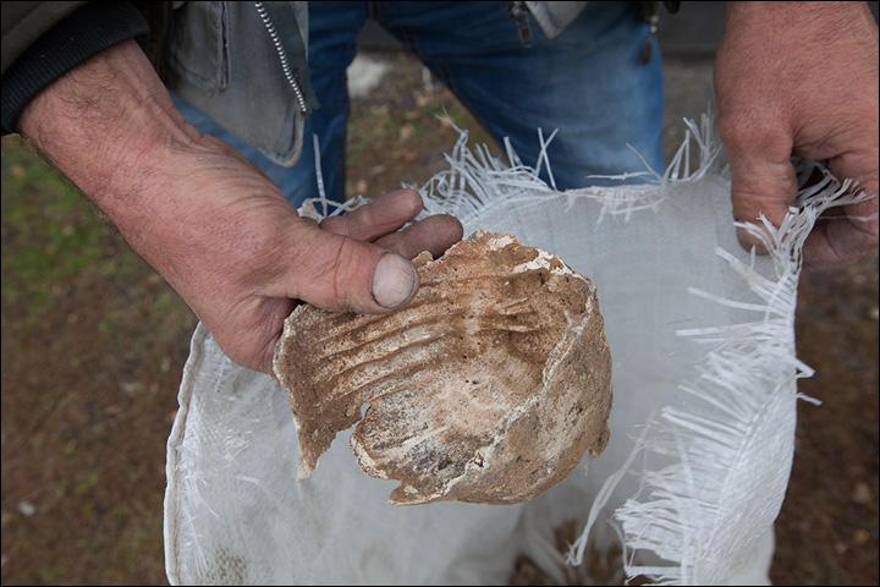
The weathered bone has a width of 12 cm.
Along the camera's viewing axis, the weathered bone is 44 cm out.
